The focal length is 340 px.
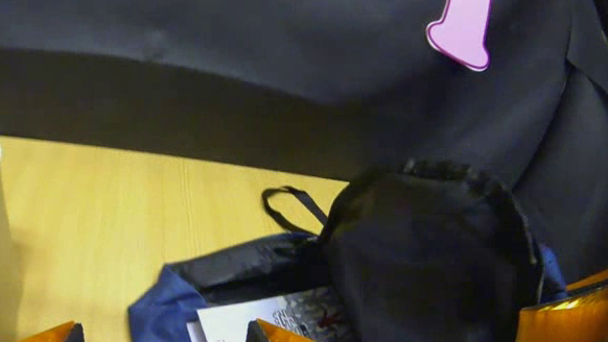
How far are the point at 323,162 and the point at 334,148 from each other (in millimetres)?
38

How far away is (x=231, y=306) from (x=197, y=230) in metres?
0.153

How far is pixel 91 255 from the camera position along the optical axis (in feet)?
0.975

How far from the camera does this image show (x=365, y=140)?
639 millimetres

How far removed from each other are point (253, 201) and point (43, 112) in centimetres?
36.3

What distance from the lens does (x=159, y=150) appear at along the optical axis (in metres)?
0.510

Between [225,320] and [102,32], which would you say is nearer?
[225,320]

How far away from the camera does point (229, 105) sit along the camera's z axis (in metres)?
0.501

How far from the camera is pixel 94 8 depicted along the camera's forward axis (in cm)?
32.0

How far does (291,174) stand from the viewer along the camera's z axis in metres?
0.636

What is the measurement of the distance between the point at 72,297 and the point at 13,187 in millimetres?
203

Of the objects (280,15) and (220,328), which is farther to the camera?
(280,15)

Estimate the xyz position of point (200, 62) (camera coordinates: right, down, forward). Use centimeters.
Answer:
(-13.4, -17.7, 43.3)

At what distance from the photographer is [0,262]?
157 millimetres

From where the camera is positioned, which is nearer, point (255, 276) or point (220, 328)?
point (220, 328)

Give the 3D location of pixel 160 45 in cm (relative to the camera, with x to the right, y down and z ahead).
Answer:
(-17.7, -19.8, 39.3)

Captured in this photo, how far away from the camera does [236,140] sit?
553 millimetres

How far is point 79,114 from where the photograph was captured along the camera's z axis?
1.333ft

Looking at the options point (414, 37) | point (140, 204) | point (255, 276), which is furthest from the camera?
point (414, 37)

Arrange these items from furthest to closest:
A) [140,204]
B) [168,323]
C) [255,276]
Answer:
[140,204], [255,276], [168,323]

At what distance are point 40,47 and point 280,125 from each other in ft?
1.304

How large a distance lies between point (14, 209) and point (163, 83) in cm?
28.5

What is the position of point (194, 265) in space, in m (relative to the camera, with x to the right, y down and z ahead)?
(-0.108, 0.111, 0.317)
